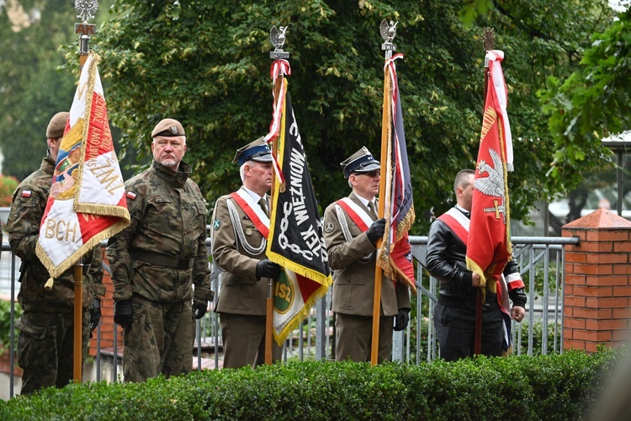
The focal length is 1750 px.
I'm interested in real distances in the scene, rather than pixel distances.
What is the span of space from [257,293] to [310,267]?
57cm

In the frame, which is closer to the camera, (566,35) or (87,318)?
(87,318)

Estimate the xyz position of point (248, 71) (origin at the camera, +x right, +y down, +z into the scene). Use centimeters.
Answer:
(-88, -182, 2302)

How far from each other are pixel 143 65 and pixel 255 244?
1140 centimetres

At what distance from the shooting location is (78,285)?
11223 millimetres

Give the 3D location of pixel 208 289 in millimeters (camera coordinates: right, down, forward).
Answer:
(-792, 581, 12909)

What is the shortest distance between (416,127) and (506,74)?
2330 mm

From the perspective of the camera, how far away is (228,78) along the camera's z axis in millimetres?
23055

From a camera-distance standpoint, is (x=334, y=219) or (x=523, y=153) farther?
(x=523, y=153)

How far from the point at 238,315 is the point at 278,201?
0.96 metres

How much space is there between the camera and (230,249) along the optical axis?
1253 cm

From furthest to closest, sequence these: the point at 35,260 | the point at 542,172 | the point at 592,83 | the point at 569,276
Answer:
the point at 542,172, the point at 569,276, the point at 35,260, the point at 592,83

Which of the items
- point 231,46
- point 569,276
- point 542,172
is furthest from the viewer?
point 542,172

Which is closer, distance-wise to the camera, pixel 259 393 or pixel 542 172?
pixel 259 393

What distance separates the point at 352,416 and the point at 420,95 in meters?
14.1

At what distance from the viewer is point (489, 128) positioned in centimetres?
1393

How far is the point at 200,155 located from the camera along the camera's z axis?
2408 cm

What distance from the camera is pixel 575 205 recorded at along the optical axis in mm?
48278

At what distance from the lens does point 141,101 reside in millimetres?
25164

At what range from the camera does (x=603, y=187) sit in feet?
149

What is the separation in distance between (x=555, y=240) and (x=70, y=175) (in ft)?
21.8

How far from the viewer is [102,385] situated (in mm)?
9611

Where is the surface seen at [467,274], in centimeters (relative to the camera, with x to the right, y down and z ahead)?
(116, 49, 1335)
